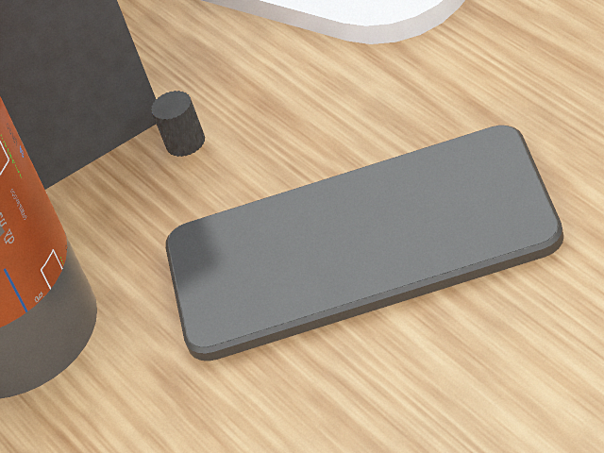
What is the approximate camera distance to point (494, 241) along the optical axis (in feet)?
2.391

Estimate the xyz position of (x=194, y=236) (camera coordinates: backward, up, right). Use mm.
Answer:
(-771, -4, -46)

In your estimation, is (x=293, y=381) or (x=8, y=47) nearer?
(x=293, y=381)

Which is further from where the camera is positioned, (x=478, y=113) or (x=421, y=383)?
(x=478, y=113)

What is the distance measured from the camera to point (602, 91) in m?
0.786

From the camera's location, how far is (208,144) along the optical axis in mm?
823

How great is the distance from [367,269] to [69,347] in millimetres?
128

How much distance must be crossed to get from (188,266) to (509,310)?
0.459ft

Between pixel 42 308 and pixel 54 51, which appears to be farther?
pixel 54 51

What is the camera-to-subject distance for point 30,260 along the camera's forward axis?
0.709 meters

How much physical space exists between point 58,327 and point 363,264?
0.128m

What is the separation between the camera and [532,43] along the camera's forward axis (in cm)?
81.8

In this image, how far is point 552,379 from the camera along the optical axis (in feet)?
2.243

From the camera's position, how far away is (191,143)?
817 millimetres

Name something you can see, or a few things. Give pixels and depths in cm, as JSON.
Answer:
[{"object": "cap", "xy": [177, 123], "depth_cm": 80.7}]

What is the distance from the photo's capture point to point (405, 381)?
2.296 ft

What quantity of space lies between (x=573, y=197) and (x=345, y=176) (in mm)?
99

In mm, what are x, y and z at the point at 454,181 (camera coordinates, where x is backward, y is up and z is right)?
(-757, 19, 64)
